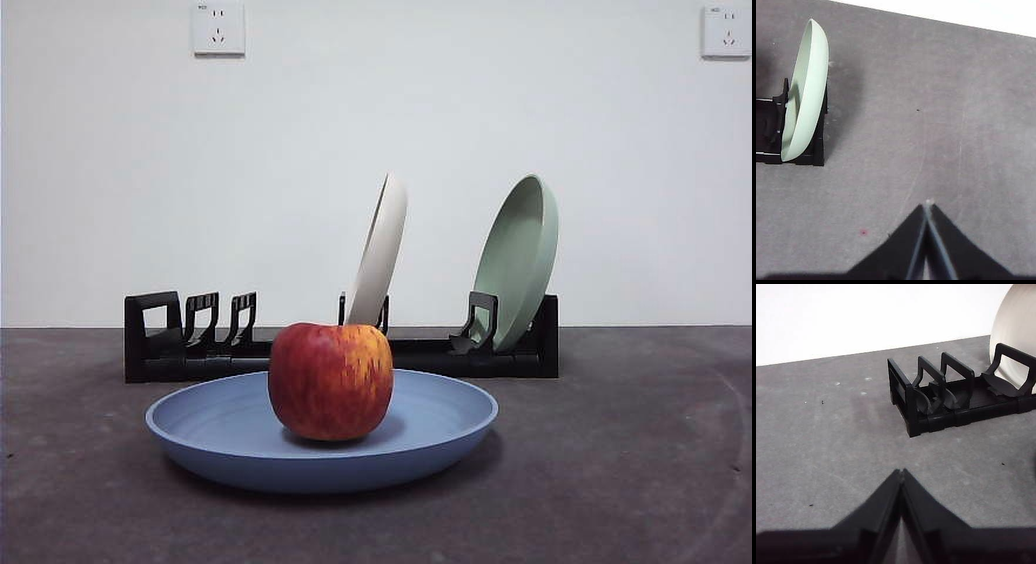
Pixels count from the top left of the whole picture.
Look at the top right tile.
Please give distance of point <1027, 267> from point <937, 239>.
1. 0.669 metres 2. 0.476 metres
2
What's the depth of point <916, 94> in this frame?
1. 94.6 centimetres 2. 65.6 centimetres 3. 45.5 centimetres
2
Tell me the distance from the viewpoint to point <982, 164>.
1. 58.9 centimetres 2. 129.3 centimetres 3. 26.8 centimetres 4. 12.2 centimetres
1
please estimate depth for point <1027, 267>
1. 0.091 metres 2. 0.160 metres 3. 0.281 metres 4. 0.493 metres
4
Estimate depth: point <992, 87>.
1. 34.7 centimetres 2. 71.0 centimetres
2
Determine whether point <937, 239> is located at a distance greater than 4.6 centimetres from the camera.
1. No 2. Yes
2
